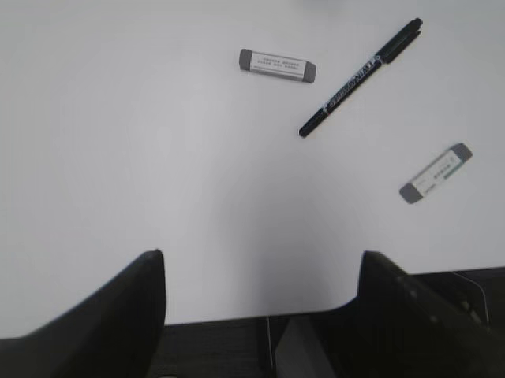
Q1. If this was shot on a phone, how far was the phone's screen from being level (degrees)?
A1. 1

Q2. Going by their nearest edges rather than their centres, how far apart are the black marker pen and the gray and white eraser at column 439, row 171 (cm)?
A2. 8.6

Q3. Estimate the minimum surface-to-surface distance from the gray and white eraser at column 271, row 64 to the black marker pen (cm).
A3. 2.1

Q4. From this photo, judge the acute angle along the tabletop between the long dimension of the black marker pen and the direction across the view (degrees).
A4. 44

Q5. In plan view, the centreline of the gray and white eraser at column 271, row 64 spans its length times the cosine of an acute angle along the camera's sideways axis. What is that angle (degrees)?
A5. 11

